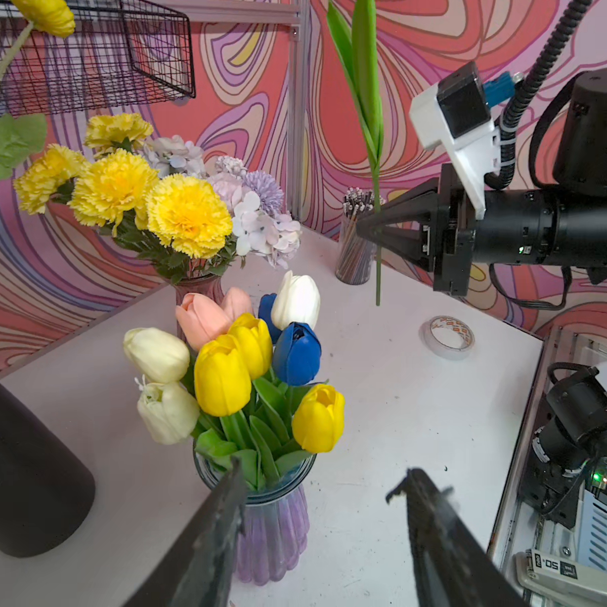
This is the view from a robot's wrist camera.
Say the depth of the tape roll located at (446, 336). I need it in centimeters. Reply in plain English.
Seen from the camera, the tape roll located at (446, 336) lies at a depth of 67.4 centimeters.

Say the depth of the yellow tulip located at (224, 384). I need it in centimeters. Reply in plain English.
Seen from the camera, the yellow tulip located at (224, 384) lies at a depth of 19.7 centimeters.

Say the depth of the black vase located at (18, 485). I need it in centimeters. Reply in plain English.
Seen from the camera, the black vase located at (18, 485) lies at a depth of 32.3 centimeters.

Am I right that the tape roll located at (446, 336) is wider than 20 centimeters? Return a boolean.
False

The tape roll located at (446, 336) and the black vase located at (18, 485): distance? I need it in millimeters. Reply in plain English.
Between the tape roll located at (446, 336) and the black vase located at (18, 485), the distance is 649 millimeters.

